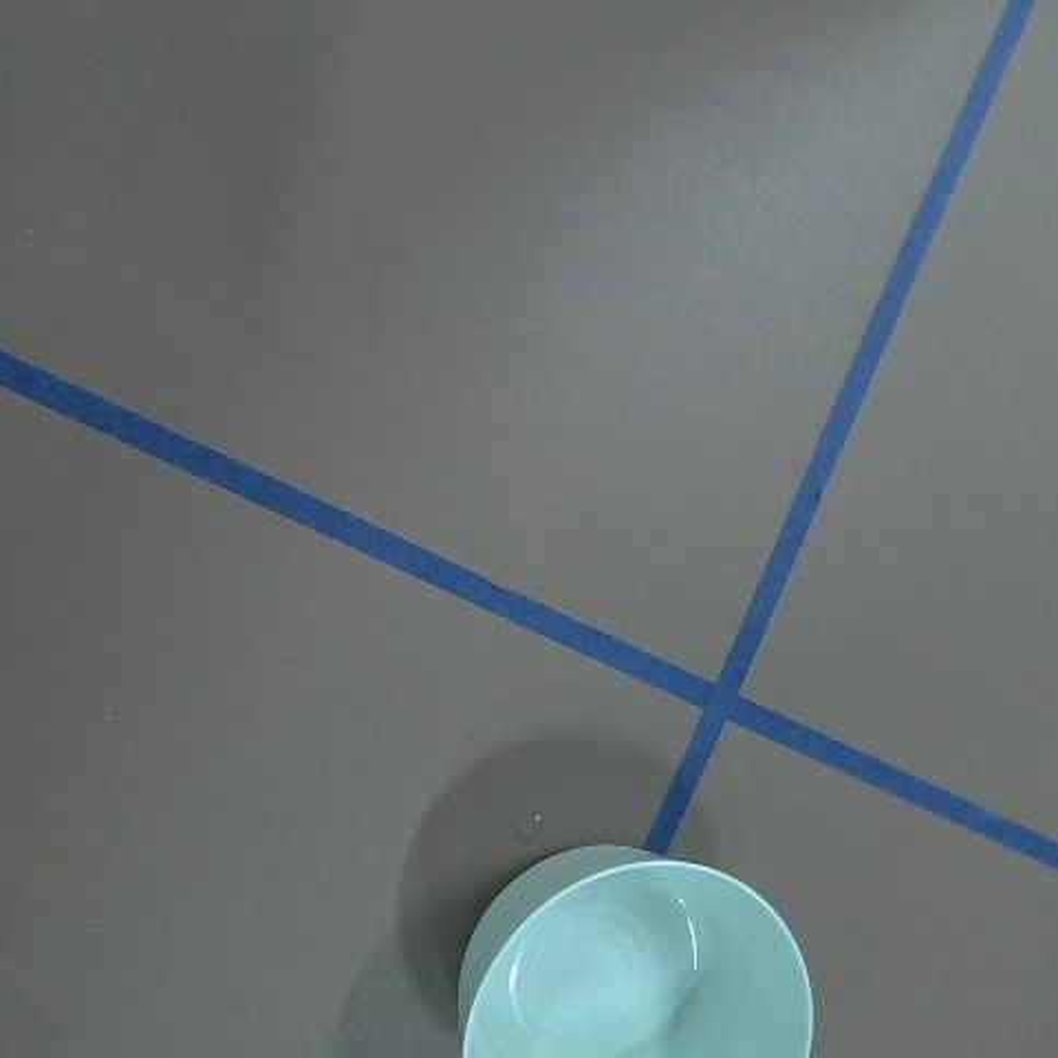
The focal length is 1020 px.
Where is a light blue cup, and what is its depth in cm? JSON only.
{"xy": [613, 953], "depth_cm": 36.5}
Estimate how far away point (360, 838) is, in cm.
35.0
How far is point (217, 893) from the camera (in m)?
0.34
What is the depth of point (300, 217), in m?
0.33
